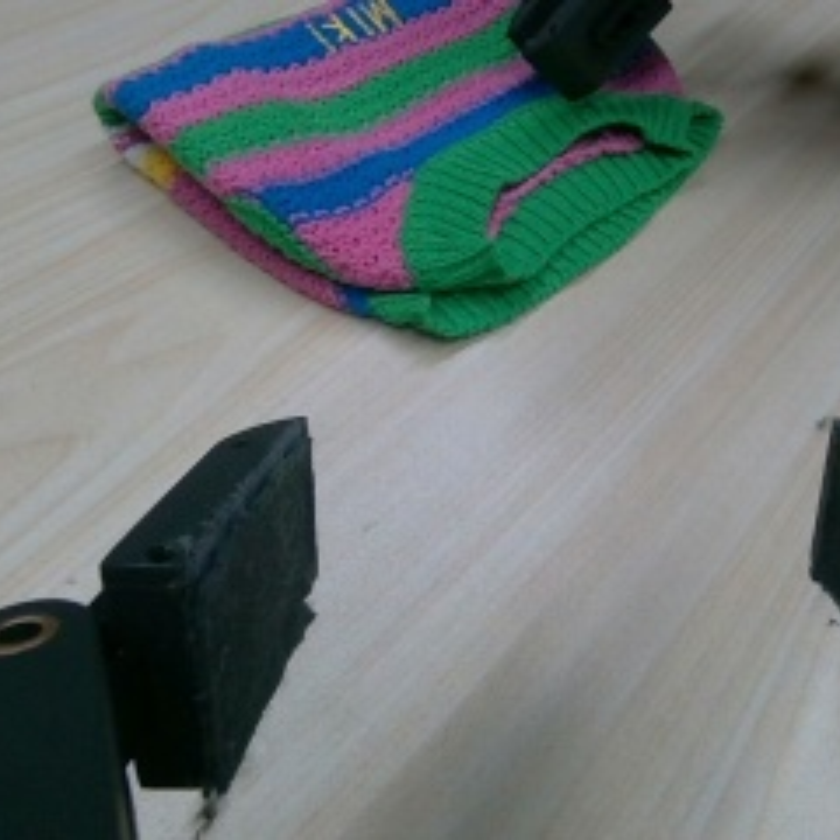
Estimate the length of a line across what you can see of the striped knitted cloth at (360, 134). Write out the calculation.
Physical size ≈ 14.9 cm
Opposite edges: (154, 67), (643, 226)
Size in the image = √((643 - 154)² + (226 - 67)²) = 514 px
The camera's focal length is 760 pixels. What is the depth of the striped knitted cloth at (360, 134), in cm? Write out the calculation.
Depth = focal length × physical size / size in the image = 760 × 14.9 / 514 = 22.0 cm
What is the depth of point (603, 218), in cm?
22.9
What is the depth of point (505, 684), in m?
0.148
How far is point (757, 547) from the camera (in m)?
0.171
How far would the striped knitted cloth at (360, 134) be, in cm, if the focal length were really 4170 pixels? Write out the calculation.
Depth = focal length × physical size / size in the image = 4170 × 14.9 / 514 = 120.9 cm
